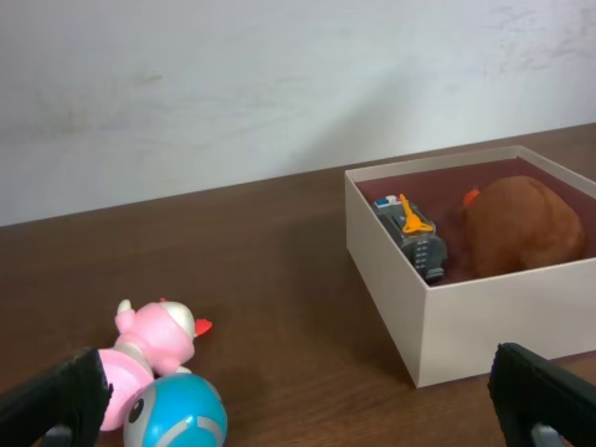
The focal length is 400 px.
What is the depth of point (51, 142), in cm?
54.4
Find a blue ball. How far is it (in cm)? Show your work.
Position in the image: (175, 416)
Edges: (130, 410), (224, 410)
Size in pixels = 224 - 130 = 94 px
True size ~ 5.2 cm
Depth = focal length * true size / size in pixels = 400 * 5.2 / 94 = 22.1 cm
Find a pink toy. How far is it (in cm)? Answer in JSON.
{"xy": [159, 329], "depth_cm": 30.4}
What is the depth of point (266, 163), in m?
0.63
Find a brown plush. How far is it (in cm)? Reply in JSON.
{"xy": [523, 229], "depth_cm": 33.1}
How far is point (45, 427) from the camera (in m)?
0.07
